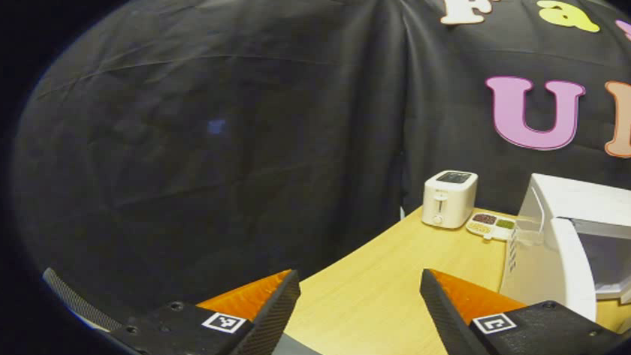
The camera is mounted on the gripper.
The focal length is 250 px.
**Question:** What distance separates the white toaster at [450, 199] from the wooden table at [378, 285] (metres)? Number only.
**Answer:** 0.317

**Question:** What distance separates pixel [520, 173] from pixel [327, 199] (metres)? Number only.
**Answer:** 0.611

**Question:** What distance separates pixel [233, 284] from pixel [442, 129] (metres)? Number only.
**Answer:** 0.855

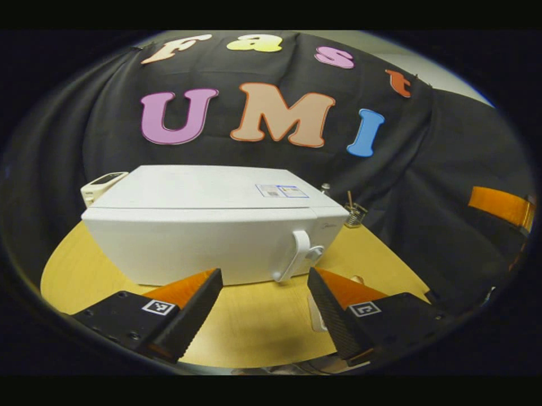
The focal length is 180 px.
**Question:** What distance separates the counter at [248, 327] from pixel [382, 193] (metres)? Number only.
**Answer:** 0.840

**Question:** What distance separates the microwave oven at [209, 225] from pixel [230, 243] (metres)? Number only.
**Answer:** 0.048

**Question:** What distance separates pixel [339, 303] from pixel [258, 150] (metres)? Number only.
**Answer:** 0.618

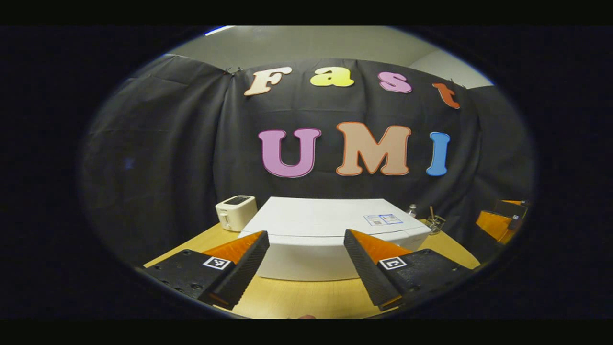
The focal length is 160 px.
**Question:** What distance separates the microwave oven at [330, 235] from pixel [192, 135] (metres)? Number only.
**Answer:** 0.791

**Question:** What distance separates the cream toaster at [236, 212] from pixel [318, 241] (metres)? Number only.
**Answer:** 0.451

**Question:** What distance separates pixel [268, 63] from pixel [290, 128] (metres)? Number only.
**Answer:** 0.544

